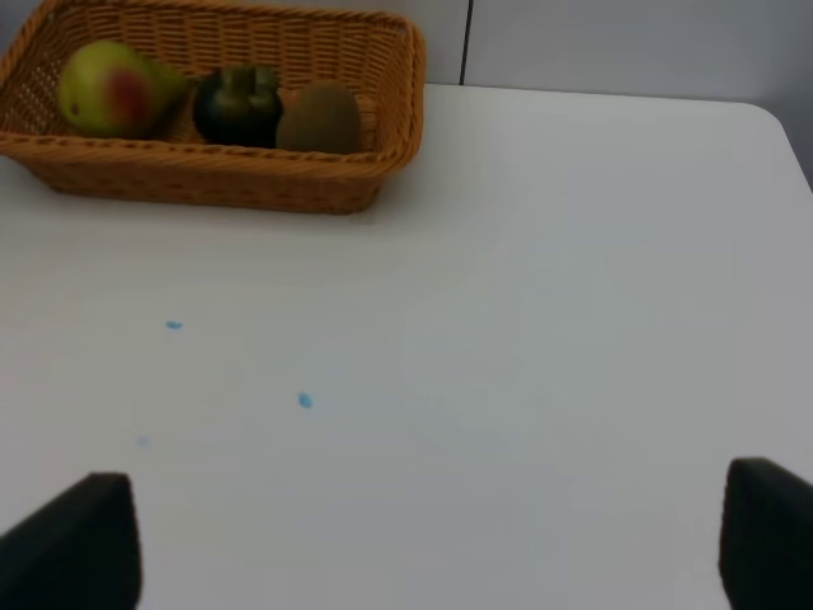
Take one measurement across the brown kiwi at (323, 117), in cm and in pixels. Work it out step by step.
Actual span ≈ 5.8 cm
Opposite edges: (282, 117), (360, 117)
Apparent span = 360 - 282 = 78 px
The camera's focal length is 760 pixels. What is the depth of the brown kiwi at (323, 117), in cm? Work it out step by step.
Distance from the camera = focal length × actual span / apparent span = 760 × 5.8 / 78 = 56.5 cm
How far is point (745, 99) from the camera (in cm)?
72.0
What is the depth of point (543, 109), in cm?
70.7
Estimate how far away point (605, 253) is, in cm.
57.8
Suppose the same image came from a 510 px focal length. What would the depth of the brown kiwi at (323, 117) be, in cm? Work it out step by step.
Distance from the camera = focal length × actual span / apparent span = 510 × 5.8 / 78 = 37.9 cm
